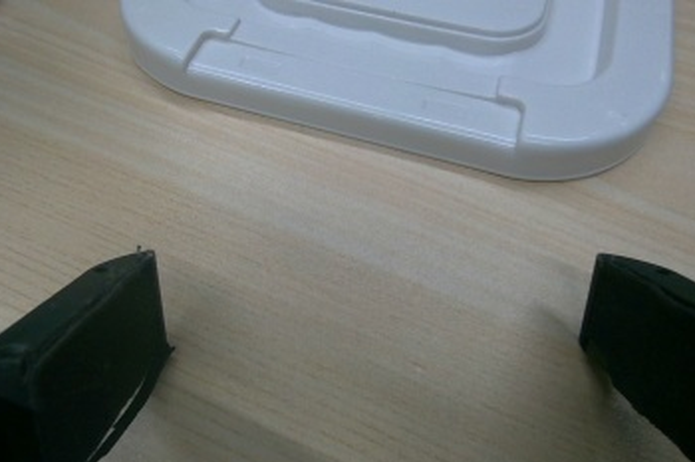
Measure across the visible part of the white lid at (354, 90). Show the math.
Actual size ≈ 13.9 cm
Opposite edges: (173, 90), (670, 90)
Apparent size = 670 - 173 = 497 px
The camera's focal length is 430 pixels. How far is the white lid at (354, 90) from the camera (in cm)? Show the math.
Depth = focal length · actual size / apparent size = 430 · 13.9 / 497 = 12.0 cm
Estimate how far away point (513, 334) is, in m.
0.097
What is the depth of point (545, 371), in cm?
9.4
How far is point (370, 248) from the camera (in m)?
0.107
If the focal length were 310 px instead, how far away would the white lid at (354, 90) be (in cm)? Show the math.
Depth = focal length · actual size / apparent size = 310 · 13.9 / 497 = 8.7 cm
